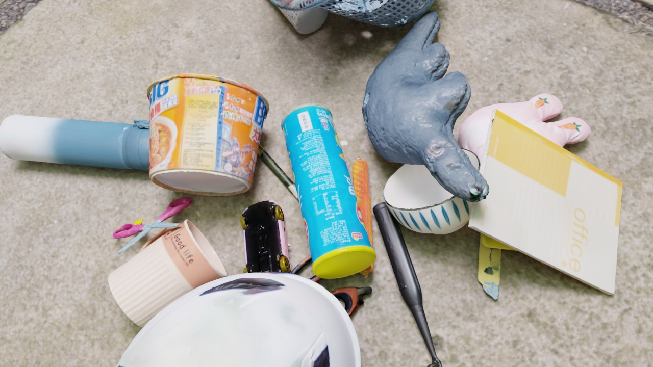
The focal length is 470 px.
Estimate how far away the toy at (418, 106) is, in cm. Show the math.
Edge pixels: (430, 12), (465, 200)
True size ≈ 23.6 cm
Size in the image = √((465 - 430)² + (200 - 12)²) = 191 px
Distance = focal length · true size / size in the image = 470 · 23.6 / 191 = 58.1 cm
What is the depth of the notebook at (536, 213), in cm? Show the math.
Edge pixels: (493, 111), (612, 293)
True size ≈ 24.4 cm
Size in the image = √((612 - 493)² + (293 - 111)²) = 217 px
Distance = focal length · true size / size in the image = 470 · 24.4 / 217 = 52.8 cm
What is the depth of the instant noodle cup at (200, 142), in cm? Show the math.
Edge pixels: (208, 75), (208, 195)
True size ≈ 14.9 cm
Size in the image = 195 - 75 = 120 px
Distance = focal length · true size / size in the image = 470 · 14.9 / 120 = 58.4 cm
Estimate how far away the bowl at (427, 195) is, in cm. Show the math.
Edge pixels: (390, 176), (458, 229)
True size ≈ 10.1 cm
Size in the image = √((458 - 390)² + (229 - 176)²) = 86 px
Distance = focal length · true size / size in the image = 470 · 10.1 / 86 = 55.2 cm
